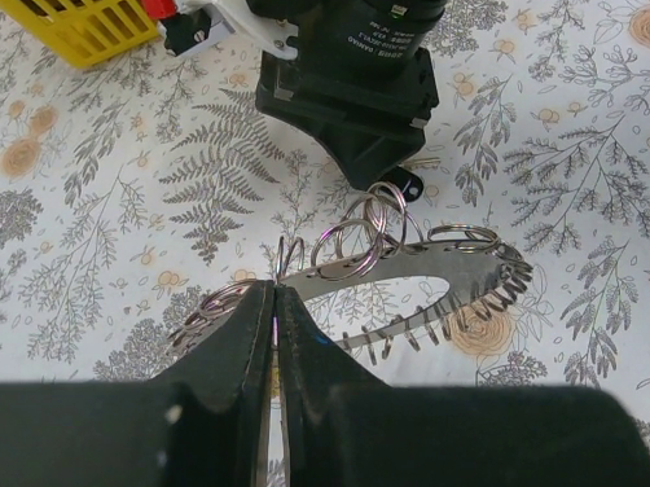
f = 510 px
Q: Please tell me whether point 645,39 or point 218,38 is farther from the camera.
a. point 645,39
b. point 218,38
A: a. point 645,39
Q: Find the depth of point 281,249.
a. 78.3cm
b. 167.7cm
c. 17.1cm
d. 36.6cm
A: d. 36.6cm
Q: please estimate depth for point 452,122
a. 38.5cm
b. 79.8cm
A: a. 38.5cm
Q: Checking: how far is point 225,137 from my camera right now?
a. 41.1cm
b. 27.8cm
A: a. 41.1cm
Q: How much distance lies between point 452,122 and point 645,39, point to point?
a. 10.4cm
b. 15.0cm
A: b. 15.0cm
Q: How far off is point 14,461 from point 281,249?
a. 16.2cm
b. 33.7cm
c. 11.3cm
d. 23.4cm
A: b. 33.7cm
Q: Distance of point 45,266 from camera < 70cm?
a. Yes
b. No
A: a. Yes
